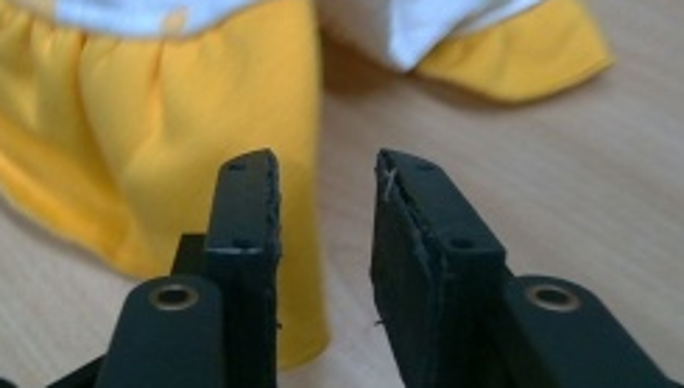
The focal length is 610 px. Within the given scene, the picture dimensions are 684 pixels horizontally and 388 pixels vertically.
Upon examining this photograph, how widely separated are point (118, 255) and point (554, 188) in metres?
0.126

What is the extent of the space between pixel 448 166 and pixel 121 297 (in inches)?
4.03

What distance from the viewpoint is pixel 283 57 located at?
125 millimetres

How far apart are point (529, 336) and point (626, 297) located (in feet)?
0.378

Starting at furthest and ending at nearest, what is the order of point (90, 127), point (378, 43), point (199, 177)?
1. point (378, 43)
2. point (90, 127)
3. point (199, 177)

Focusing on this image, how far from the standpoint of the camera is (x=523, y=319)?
70 millimetres

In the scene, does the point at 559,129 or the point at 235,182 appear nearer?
the point at 235,182

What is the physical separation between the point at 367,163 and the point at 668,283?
0.086 meters

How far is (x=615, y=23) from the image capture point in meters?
0.224

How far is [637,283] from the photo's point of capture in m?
0.170

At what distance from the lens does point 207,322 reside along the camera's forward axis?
65mm

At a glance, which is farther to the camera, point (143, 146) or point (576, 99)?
point (576, 99)

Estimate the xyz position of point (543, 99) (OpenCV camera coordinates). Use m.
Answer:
(0.064, -0.031, 0.204)

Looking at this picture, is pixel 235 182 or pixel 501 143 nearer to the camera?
pixel 235 182

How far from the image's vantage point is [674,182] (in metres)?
0.188

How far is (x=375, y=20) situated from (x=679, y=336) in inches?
4.66

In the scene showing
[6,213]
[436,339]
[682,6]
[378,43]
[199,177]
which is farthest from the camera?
[682,6]

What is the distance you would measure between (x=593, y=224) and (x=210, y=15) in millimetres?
120

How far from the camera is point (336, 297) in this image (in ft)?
0.540

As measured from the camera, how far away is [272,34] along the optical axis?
13.0 cm

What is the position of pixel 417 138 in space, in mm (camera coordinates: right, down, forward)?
(23, -18, 194)

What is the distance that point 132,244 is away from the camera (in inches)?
6.29

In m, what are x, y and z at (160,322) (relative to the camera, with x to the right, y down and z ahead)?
(-0.020, 0.014, 0.064)
